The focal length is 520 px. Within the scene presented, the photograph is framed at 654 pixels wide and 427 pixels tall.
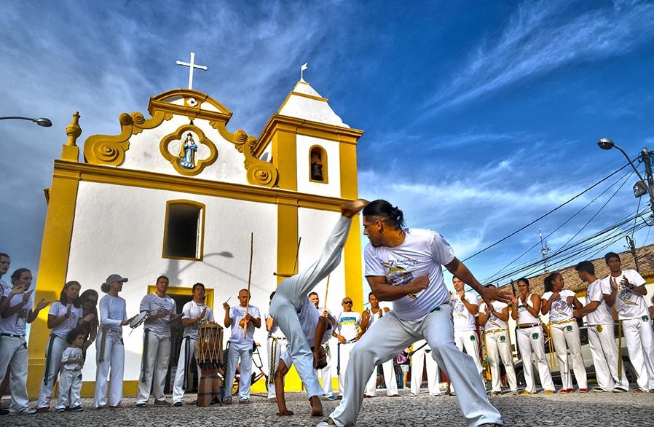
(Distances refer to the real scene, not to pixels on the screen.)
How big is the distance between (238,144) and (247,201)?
6.96 feet

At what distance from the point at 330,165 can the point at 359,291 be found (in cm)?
449

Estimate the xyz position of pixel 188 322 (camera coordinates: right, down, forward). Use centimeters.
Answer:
(-238, 187, 884)

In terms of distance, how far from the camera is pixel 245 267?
15000mm

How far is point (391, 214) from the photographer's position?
4.21 metres

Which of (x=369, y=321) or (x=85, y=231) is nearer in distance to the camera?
(x=369, y=321)

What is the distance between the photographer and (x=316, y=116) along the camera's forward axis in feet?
61.4

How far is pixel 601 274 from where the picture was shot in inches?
992

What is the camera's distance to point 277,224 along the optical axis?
1590 centimetres

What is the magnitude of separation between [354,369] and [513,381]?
6217 mm

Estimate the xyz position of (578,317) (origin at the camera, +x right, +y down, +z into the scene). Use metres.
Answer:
(4.28, 1.77, 8.77)

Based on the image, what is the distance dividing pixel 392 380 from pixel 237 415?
463 centimetres

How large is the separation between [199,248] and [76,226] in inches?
128

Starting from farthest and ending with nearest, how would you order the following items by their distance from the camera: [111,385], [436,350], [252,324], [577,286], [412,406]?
[577,286] → [252,324] → [111,385] → [412,406] → [436,350]

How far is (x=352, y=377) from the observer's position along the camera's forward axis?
3977 mm

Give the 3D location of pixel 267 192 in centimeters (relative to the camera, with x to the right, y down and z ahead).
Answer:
(-185, -67, 1606)

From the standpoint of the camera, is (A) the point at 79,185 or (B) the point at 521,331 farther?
(A) the point at 79,185

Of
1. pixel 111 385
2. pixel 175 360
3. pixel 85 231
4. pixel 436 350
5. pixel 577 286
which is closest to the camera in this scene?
pixel 436 350

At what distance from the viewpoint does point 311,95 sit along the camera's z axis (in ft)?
63.2

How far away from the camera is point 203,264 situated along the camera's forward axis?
14523 millimetres

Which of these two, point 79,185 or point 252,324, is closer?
point 252,324

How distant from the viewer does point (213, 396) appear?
8.19 metres

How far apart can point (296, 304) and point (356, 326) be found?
4.86 m
